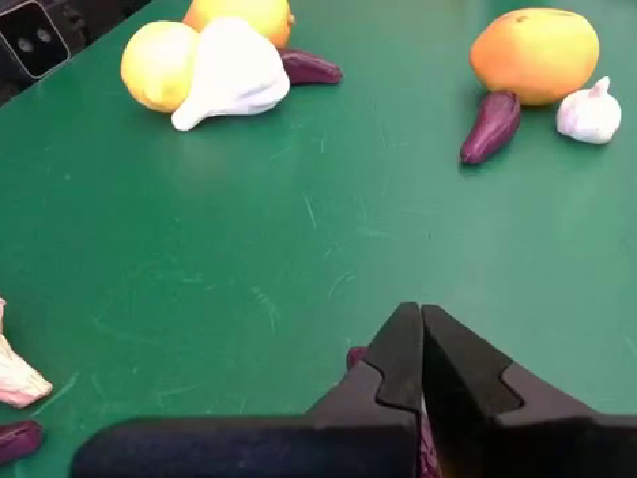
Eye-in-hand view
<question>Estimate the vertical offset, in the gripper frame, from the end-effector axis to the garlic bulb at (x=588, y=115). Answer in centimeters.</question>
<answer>4 centimeters up.</answer>
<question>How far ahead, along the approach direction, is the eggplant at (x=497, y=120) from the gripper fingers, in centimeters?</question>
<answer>16 centimeters.</answer>
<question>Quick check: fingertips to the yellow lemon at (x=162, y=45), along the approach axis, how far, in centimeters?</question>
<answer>19 centimeters.</answer>
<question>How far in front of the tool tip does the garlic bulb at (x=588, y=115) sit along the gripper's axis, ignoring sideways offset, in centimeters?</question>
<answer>17 centimeters.</answer>
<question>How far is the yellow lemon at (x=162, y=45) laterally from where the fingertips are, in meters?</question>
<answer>0.14 meters left.</answer>
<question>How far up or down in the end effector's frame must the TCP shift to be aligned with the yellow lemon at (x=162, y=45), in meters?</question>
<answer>0.08 meters up.</answer>
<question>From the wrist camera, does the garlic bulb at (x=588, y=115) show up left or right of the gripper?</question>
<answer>Right.</answer>
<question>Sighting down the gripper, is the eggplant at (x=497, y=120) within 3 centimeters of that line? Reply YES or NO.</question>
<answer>NO.</answer>
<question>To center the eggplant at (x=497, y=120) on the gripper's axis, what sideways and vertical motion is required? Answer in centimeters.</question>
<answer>6 centimeters right, 4 centimeters up.</answer>
